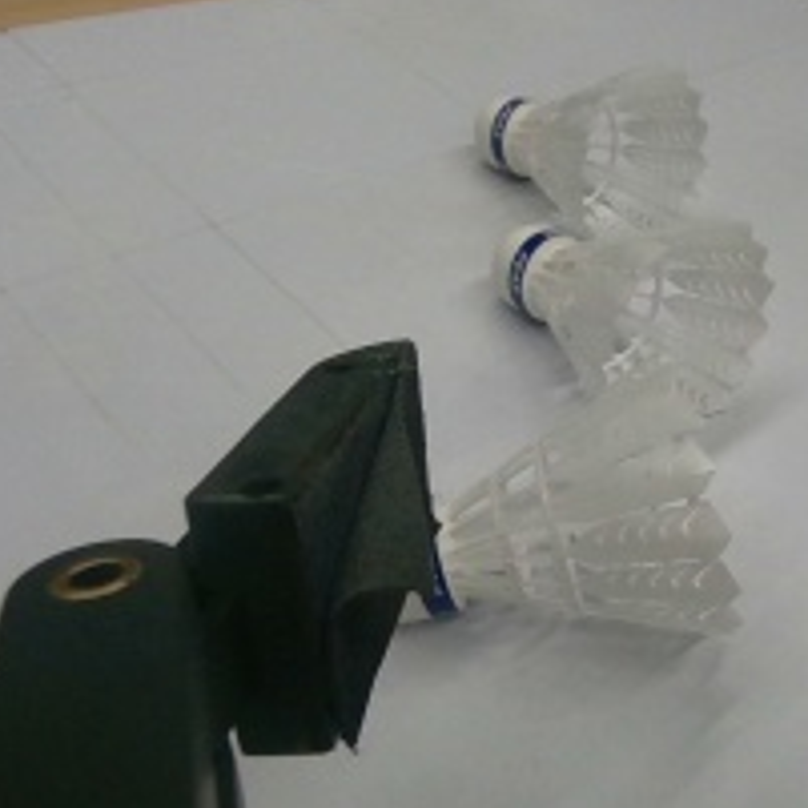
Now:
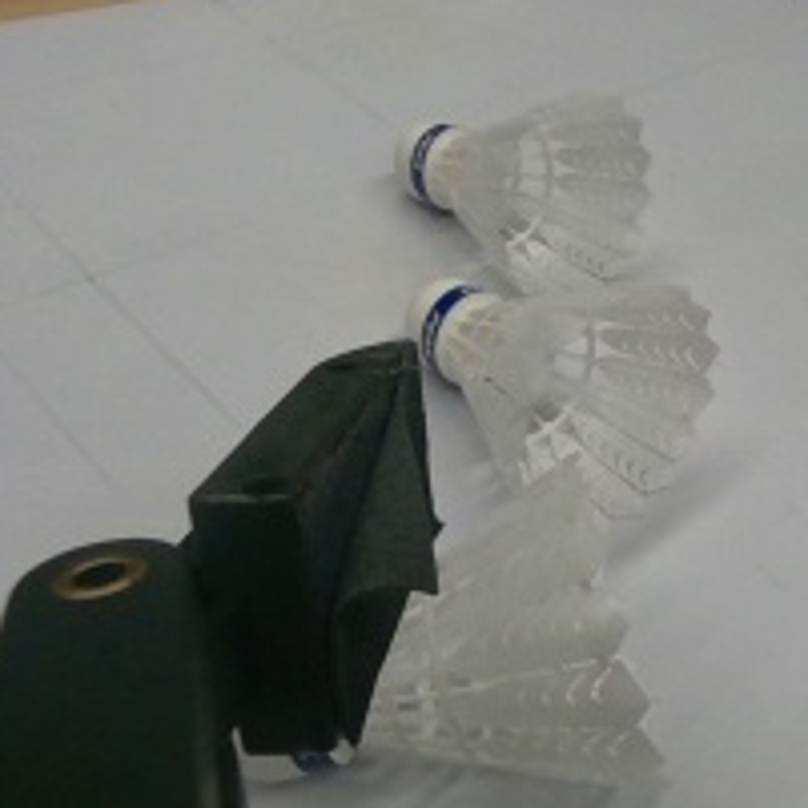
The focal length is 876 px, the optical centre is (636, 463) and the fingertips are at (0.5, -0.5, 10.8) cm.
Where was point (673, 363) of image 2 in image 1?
[732, 300]
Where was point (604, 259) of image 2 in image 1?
[664, 220]
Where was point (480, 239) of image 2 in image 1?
[554, 200]
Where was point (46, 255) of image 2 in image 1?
[174, 205]
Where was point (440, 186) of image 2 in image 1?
[518, 153]
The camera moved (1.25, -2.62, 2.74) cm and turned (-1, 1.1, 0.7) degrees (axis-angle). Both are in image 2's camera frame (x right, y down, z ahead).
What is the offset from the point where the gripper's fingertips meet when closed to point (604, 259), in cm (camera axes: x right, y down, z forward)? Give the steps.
Match in image 1: (664, 220)
Lens distortion: small
Without the rotation = (664, 220) rotated by (1, -1.1, -0.7) degrees = (644, 203)
Shift in y = 203 - 259 = -56 px
Pixels from centre = 203 - 463 = -260 px
Depth = (focal length * move down - pixels from centre * move ahead) / shift = (876 * (-2.62) - (-260) * 2.74) / (-56) = (-2295.12 - (-712.4)) / (-56) = -1582.72 / (-56) = 28.3 cm
Right of the camera = (x - centre x) * depth / focal length = (604 - 636) * 28.3 / 876 = -1.0 cm
Down from the camera = (y - centre y) * depth / focal length = (259 - 463) * 28.3 / 876 = -6.6 cm
From the fingertips = (right, down, depth) - fingertips = (-1.0, -6.6, 28.3) - (0.5, -0.5, 10.8) = (-1.5, -6.1, 17.5) cm
Between the fingers? no
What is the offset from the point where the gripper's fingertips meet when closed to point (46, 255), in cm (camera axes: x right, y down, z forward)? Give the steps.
Match in image 1: (174, 205)
Lens distortion: small
Without the rotation = (174, 205) rotated by (1, -1.1, -0.7) degrees = (146, 191)
Shift in x = 146 - 46 = 100 px
Pixels from centre = 146 - 636 = -490 px
Depth = (focal length * move right - pixels from centre * move ahead) / shift = (876 * 1.25 - (-490) * 2.74) / 100 = (1095 - (-1342.6)) / 100 = 2437.6 / 100 = 24.4 cm
Right of the camera: about -16.6 cm
Down from the camera: about -5.9 cm
From the fingertips = (right, down, depth) - fingertips = (-16.6, -5.9, 24.4) - (0.5, -0.5, 10.8) = (-17.1, -5.4, 13.6) cm
Between the fingers? no
